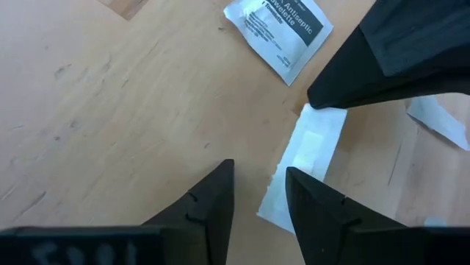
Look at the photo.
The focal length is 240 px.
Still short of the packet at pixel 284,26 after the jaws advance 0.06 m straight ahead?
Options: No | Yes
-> No
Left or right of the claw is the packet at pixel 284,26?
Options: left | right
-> right
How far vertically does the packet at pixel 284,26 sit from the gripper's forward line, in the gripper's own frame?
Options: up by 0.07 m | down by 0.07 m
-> up by 0.07 m
